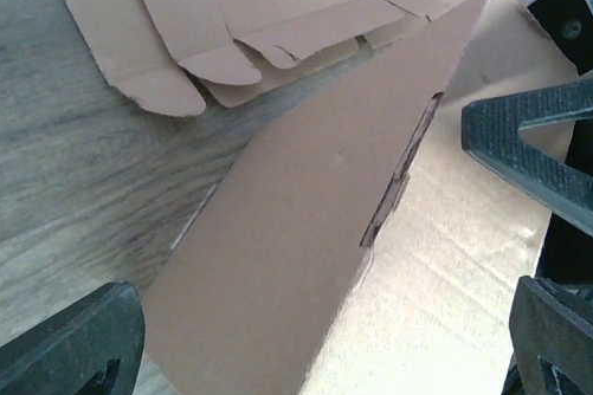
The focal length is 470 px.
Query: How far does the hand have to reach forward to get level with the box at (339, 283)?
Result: 1.3 inches.
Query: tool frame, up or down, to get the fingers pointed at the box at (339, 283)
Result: Down.
